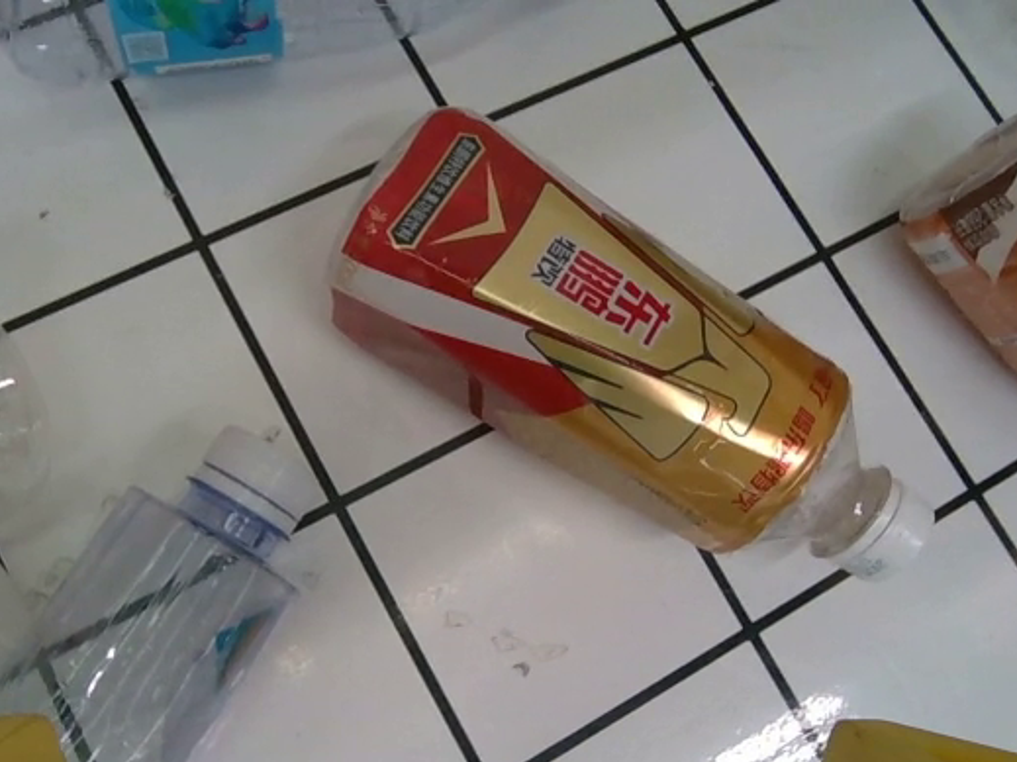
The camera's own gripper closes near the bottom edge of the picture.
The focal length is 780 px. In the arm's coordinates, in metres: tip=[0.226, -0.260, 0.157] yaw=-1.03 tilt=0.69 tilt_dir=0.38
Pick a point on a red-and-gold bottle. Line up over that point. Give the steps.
Red-and-gold bottle: at (612, 353)
Spot straight below the gripper: (375, 690)
Error right in the picture ≈ 0.054 m
Error up in the picture ≈ 0.086 m
Picture right, in the arm's axes = (cos(yaw), sin(yaw)) = (cos(-1.03), sin(-1.03)) = (0.515, -0.857)
Picture up, in the arm's axes = (-sin(yaw), cos(yaw)) = (0.857, 0.515)
Move = error right × picture right + error up × picture up = 0.054 × (0.515, -0.857) + 0.086 × (0.857, 0.515) = (0.102, -0.002) m
Goal = tip + move = (0.226, -0.260) + (0.102, -0.002) = (0.328, -0.262) m
Length of the move = √(0.102² + (-0.002)²) = 0.102 m
Lined up to begin with (within 0.02 m)? 0.102 ≥ 0.02, so no
